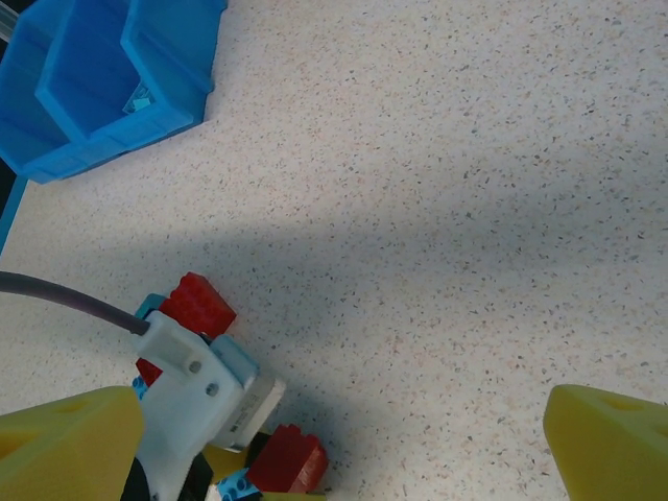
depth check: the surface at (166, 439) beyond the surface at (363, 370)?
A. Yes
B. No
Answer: B
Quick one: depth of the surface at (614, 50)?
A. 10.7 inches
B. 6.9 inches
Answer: A
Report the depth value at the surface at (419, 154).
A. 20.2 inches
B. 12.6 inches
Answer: B
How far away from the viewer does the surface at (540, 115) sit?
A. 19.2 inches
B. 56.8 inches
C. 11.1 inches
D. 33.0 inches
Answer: C
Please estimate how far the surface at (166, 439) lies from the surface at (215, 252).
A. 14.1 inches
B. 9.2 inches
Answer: B
